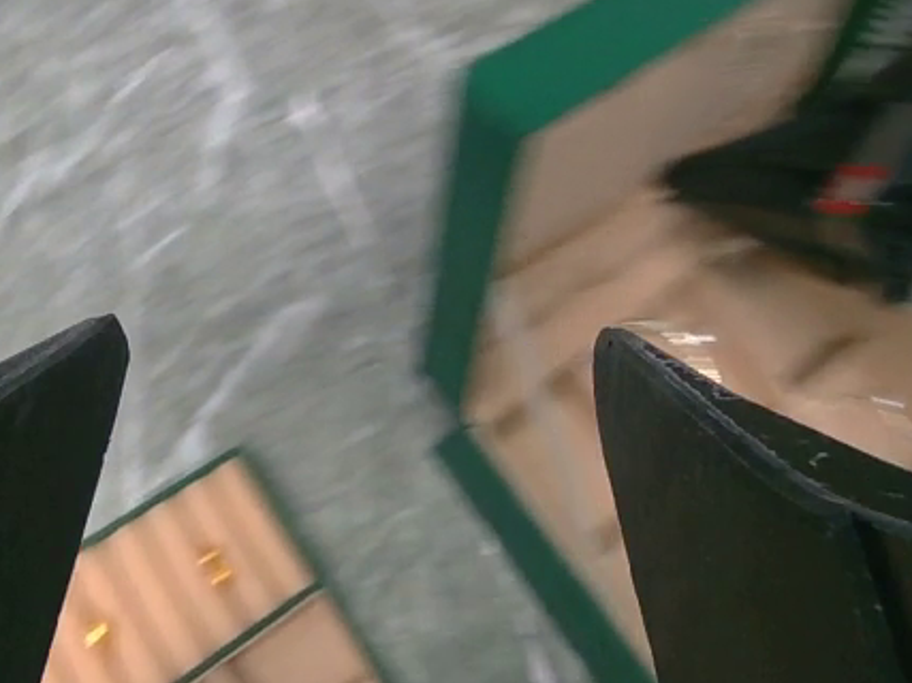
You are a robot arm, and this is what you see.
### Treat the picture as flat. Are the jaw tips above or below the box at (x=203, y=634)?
In the picture, the jaw tips are above the box at (x=203, y=634).

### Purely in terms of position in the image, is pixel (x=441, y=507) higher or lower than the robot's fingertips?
In the image, pixel (x=441, y=507) appears lower than the robot's fingertips.

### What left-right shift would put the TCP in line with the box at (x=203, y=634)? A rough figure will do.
Close to 3 inches to the left.

